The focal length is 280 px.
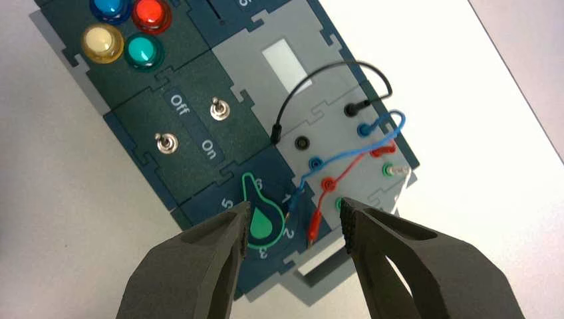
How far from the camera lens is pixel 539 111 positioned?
0.36m

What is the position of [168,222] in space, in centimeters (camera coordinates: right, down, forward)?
(-13.0, 7.5, 32.8)

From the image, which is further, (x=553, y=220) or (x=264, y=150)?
(x=553, y=220)

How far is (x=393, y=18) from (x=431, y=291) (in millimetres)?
336

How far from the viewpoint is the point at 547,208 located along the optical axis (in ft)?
1.22

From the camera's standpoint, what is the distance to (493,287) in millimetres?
71

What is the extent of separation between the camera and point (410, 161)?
277 mm

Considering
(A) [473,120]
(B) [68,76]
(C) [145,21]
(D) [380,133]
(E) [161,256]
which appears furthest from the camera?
(A) [473,120]

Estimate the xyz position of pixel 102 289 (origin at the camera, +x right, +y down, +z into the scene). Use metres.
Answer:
(-0.203, 0.150, 0.320)

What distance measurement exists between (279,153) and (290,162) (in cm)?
1.4

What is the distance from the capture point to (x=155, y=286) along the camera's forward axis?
0.07 m

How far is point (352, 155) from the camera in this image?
0.27 m

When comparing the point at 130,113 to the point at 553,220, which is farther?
the point at 553,220

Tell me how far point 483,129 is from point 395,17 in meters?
0.18

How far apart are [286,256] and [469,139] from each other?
273 mm

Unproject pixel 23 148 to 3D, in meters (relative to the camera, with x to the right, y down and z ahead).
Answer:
(-0.284, -0.011, 0.310)

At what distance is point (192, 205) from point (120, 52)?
14.5 centimetres

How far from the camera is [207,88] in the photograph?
0.25 meters

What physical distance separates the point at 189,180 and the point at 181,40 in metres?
0.12

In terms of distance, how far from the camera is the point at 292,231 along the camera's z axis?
10.26 inches

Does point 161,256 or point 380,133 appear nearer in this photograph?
point 161,256

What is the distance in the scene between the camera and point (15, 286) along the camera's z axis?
308 mm

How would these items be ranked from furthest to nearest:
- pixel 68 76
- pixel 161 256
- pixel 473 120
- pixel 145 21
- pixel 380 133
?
pixel 473 120 > pixel 68 76 > pixel 380 133 > pixel 145 21 > pixel 161 256
